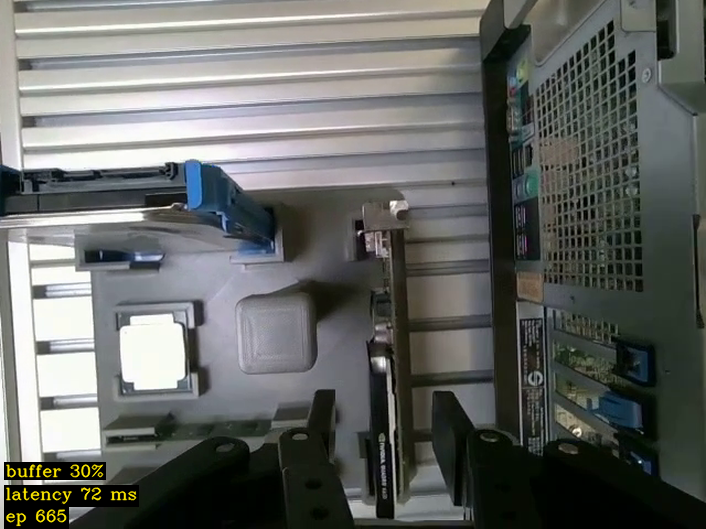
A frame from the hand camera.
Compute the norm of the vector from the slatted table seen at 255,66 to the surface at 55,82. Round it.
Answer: About 14cm
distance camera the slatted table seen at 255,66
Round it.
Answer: About 31cm
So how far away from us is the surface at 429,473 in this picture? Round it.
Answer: About 31cm
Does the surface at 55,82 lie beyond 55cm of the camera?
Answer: No
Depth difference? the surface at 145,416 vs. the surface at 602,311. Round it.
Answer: About 11cm
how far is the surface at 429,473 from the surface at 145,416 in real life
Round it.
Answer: About 20cm
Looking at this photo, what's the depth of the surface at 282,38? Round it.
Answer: About 31cm
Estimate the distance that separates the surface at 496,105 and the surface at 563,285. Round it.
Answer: About 13cm
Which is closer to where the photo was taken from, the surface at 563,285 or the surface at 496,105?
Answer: The surface at 563,285
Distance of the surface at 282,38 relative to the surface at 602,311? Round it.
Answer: About 27cm
